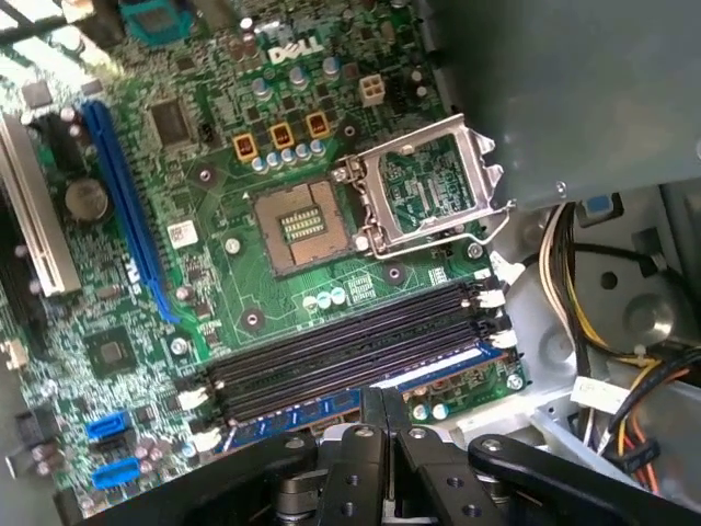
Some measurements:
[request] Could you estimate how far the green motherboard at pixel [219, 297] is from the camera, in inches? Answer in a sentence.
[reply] The camera sees the green motherboard at pixel [219, 297] at a depth of 8.5 inches.
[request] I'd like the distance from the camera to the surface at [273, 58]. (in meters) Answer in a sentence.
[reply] In this image, the depth of the surface at [273, 58] is roughly 0.213 meters.
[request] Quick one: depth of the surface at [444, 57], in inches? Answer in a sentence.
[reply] Measured from the camera, the surface at [444, 57] is 8.7 inches away.
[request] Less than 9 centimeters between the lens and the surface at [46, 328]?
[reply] No
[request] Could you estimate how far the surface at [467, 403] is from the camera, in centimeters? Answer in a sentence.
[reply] From where the picture was taken, the surface at [467, 403] is about 22.5 centimeters away.
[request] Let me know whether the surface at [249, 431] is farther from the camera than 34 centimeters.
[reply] No
